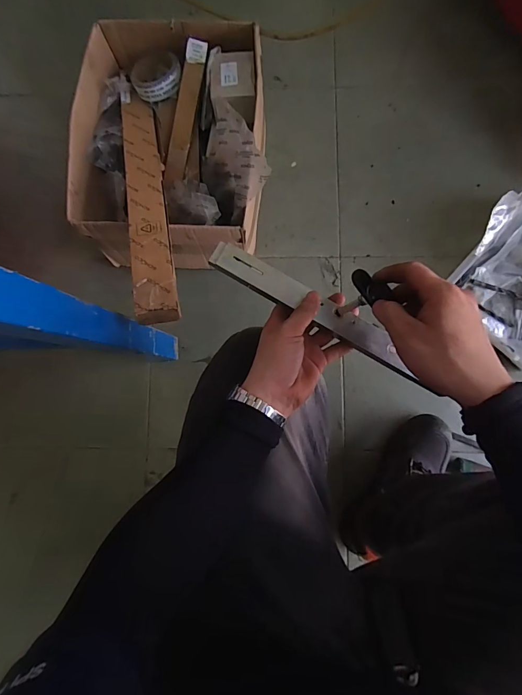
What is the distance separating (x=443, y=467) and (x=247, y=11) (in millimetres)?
1194

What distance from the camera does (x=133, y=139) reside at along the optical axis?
0.673m

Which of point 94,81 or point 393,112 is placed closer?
point 94,81

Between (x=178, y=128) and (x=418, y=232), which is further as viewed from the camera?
(x=418, y=232)

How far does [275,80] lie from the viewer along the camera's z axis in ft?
2.775

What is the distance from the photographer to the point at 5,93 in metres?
0.917

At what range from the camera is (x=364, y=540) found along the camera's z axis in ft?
2.129

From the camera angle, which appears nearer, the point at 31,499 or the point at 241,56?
the point at 241,56

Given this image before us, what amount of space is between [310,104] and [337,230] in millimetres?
311

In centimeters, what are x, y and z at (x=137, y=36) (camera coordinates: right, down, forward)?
(-23.3, -58.7, 68.0)

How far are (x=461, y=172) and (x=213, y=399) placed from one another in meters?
0.775

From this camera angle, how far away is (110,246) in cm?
73.1

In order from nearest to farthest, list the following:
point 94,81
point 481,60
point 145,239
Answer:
point 145,239 < point 94,81 < point 481,60

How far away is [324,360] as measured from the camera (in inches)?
17.18

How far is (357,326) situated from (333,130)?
62.2 cm

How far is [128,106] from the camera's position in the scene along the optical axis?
70.4 centimetres

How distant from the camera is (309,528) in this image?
409mm

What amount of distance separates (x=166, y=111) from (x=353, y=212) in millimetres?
436

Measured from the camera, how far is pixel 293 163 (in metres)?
0.828

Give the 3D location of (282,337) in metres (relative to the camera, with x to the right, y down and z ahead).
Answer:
(0.021, -0.010, 0.380)

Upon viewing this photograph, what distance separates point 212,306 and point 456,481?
0.547 metres

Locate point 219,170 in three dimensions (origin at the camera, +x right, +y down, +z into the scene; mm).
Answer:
(-75, -318, 659)

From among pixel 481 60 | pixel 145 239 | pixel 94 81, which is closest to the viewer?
pixel 145 239
